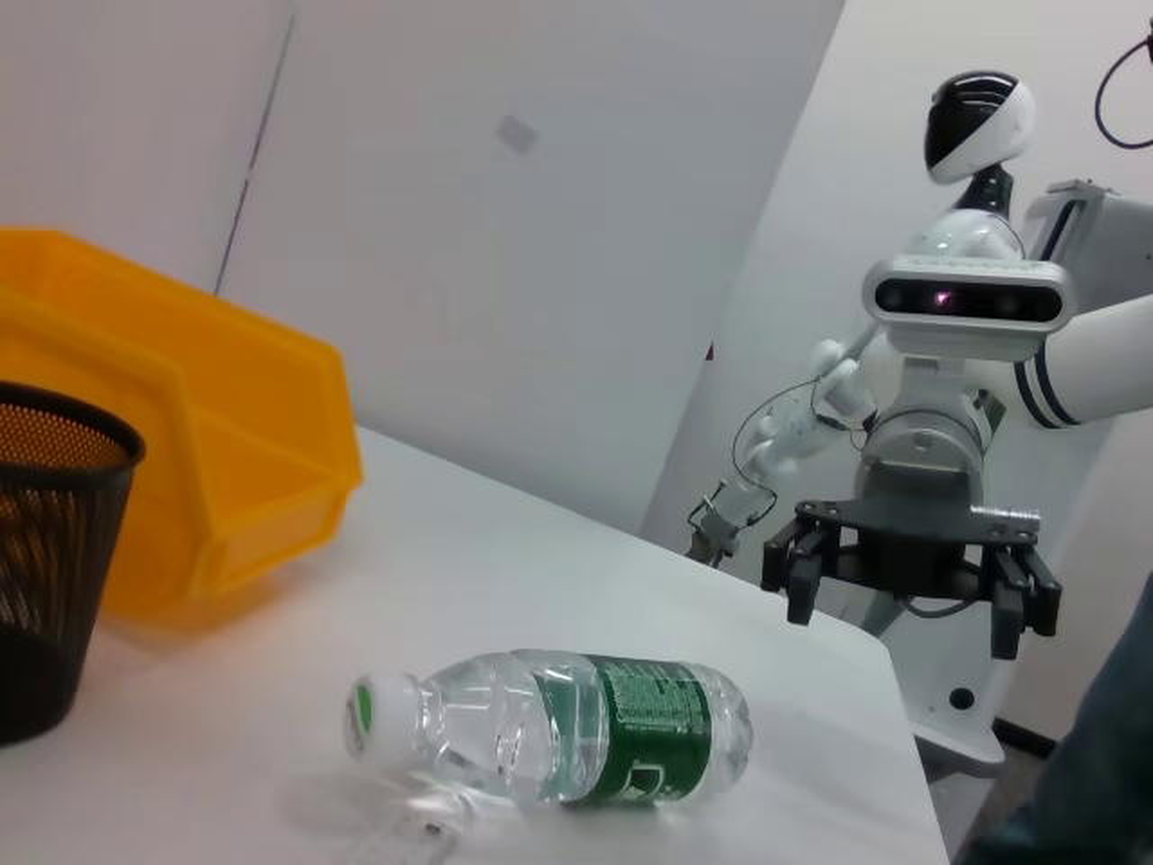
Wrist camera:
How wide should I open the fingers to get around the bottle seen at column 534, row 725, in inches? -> Roughly 2.3 inches
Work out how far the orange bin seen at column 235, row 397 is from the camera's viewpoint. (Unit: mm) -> Roughly 591 millimeters
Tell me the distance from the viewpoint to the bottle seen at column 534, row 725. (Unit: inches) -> Roughly 17.1 inches
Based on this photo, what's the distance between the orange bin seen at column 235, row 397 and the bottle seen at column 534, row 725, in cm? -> Roughly 26.4 centimeters
